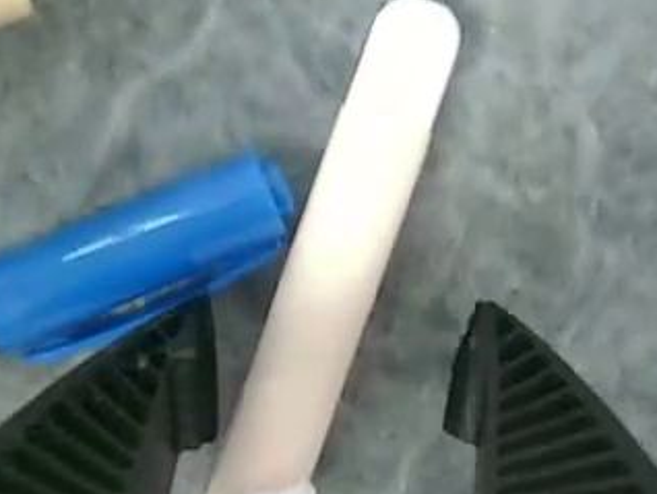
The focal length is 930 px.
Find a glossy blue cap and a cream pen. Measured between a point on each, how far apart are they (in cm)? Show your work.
Glossy blue cap: pixel (58, 296), depth ~ 11.7 cm
Cream pen: pixel (261, 490), depth ~ 12.3 cm
Offset across the image ~ 3.6 cm
Depth offset = 12.3 - 11.7 = 0.6 cm
Distance = sqrt(offset across the image**2 + depth offset**2) = sqrt(3.6**2 + 0.6**2) = 3.6 cm
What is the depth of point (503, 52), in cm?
13.1
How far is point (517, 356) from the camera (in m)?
0.11
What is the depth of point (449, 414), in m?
0.12
